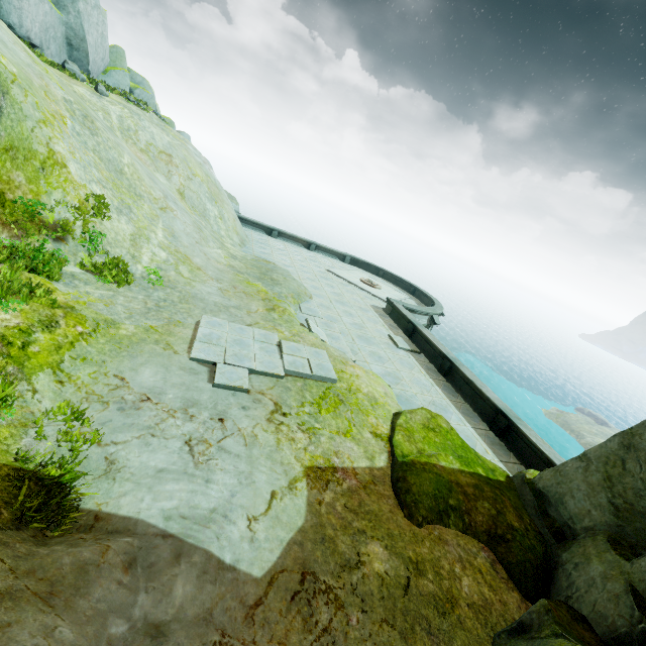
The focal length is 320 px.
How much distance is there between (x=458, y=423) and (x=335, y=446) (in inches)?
250

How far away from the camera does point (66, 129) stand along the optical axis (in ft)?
33.9

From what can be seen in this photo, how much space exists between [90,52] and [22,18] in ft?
14.7

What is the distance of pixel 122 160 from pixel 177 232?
3217 millimetres

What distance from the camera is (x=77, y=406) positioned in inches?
223

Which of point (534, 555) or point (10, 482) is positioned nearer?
point (10, 482)

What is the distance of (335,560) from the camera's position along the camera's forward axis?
15.9 feet

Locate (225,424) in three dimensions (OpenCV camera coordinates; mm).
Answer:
(-1945, 2025, 6449)

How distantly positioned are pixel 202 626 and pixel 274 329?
26.7 ft

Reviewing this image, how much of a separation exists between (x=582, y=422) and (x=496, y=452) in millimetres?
47229

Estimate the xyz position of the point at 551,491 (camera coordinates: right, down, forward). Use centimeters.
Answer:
(519, 381, 733)

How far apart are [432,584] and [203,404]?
5.13 metres

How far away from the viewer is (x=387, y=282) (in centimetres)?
3120

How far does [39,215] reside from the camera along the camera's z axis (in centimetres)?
891

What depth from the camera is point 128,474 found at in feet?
16.3

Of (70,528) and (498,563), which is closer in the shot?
(70,528)

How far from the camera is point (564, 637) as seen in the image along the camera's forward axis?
4.03 metres

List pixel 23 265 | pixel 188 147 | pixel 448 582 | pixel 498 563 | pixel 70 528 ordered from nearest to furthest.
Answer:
pixel 70 528 < pixel 448 582 < pixel 498 563 < pixel 23 265 < pixel 188 147

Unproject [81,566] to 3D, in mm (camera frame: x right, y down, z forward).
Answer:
(-2339, 2358, 3125)

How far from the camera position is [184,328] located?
8945mm

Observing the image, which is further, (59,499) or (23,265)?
(23,265)

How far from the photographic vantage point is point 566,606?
515 cm

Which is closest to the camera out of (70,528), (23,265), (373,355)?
(70,528)
